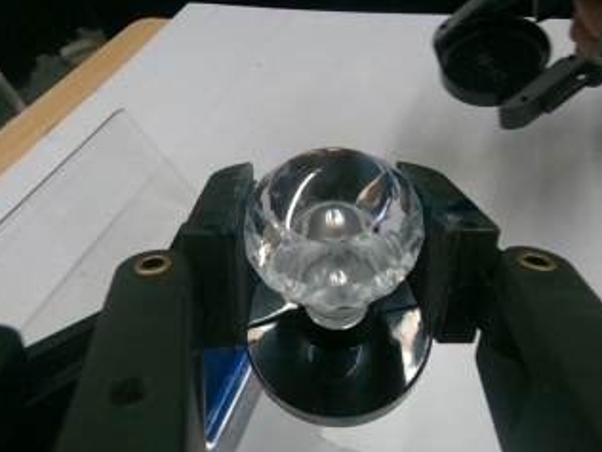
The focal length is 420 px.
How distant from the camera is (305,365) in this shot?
100 millimetres

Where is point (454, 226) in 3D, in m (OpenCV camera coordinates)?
(0.028, 0.000, 0.076)

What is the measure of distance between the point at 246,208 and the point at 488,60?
22.3 centimetres

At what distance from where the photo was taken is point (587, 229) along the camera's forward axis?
261mm

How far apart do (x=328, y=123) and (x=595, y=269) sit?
0.22 m

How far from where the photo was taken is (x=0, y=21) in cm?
169.6

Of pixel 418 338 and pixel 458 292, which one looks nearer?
pixel 458 292

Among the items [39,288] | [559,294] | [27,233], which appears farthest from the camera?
[39,288]

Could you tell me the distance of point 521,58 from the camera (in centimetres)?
24.0

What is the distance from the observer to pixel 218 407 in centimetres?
20.6

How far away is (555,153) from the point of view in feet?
1.00

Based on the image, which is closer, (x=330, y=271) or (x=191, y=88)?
(x=330, y=271)

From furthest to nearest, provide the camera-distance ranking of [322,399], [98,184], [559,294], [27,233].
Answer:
[98,184] > [27,233] > [322,399] > [559,294]

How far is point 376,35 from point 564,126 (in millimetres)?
218

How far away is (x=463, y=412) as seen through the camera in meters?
0.20

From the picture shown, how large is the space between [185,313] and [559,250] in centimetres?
26.0

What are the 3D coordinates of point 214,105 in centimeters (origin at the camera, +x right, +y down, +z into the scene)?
(-8.4, -11.6, 40.0)

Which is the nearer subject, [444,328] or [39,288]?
[444,328]

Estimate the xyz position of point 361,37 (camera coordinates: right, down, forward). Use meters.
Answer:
(0.065, -0.205, 0.446)

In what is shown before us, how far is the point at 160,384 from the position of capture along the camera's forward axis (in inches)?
2.00

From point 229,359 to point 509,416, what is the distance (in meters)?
0.17

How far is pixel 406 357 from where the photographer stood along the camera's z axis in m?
0.10

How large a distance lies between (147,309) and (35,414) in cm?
2.2
